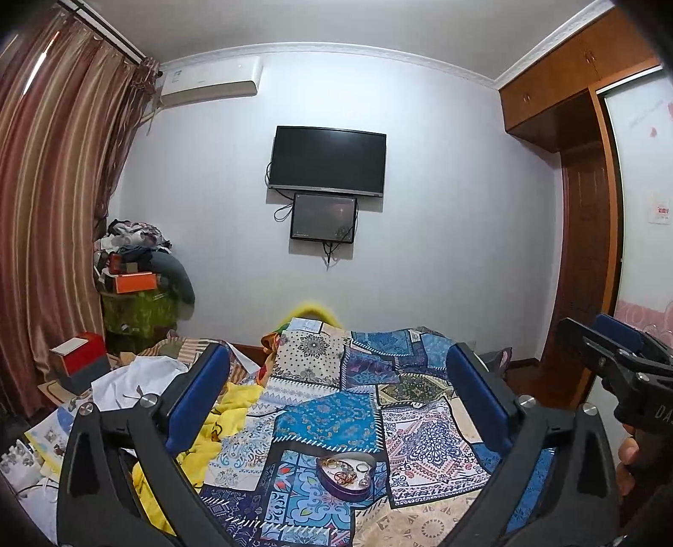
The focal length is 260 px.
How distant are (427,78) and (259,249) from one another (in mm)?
1867

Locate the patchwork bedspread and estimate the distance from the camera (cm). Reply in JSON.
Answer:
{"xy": [329, 423], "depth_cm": 49.8}

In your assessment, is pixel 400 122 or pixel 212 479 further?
pixel 400 122

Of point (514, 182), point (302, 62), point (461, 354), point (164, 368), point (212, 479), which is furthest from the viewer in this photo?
point (514, 182)

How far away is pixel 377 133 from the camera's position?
155.2 centimetres

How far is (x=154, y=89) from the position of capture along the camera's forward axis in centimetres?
141.9

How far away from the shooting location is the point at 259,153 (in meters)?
1.601

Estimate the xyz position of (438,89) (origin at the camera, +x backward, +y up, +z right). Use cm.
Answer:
(-157.6, 145.2, 80.4)

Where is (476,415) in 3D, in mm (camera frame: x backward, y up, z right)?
(-81, -56, 55)

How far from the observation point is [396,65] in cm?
153.9

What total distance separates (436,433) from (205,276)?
1.720 metres

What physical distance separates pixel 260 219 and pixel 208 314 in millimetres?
787

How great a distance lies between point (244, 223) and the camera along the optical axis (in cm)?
165.8

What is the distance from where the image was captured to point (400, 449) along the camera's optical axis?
410 millimetres

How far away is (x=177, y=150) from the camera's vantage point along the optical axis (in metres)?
1.566

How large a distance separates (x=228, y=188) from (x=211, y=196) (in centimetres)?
14.0

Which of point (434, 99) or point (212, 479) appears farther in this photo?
point (434, 99)

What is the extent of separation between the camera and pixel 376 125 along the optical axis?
63.13 inches

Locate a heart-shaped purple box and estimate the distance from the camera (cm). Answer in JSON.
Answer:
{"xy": [347, 476], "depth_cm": 33.0}
